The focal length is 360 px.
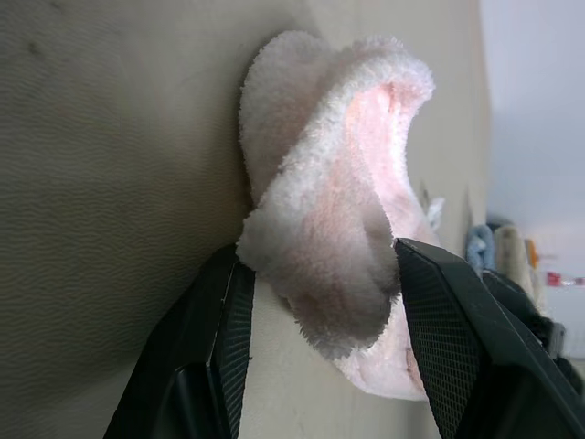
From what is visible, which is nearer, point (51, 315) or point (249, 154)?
point (51, 315)

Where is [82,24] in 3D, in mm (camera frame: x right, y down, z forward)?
(-36, -34, 61)

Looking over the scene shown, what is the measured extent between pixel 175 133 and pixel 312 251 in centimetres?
3.8

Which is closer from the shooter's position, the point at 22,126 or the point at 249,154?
the point at 22,126

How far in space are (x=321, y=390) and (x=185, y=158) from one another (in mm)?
95

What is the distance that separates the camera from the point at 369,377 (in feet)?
0.48

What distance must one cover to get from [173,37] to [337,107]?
3.8cm

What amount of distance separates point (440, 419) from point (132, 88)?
0.291ft

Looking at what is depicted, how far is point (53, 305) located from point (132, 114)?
0.04m

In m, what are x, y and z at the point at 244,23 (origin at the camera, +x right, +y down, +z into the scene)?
(-0.012, -0.051, 0.092)

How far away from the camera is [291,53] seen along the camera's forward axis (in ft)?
0.31

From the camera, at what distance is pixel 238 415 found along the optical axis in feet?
0.23

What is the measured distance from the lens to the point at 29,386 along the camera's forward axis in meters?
0.06

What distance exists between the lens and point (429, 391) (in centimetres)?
7.6

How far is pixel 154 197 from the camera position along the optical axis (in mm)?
74

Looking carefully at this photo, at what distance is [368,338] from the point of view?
3.24 inches

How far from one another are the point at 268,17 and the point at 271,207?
6.0 centimetres

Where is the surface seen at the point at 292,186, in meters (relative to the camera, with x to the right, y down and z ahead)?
(0.000, -0.007, 0.073)

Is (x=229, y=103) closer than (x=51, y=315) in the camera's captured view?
No

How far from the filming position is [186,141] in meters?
0.08

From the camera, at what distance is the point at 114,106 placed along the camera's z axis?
0.217 feet
